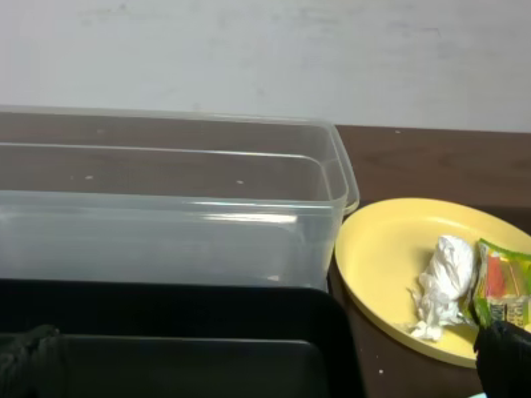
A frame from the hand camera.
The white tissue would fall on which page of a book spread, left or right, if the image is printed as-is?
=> Right.
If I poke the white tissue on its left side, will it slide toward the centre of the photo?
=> No.
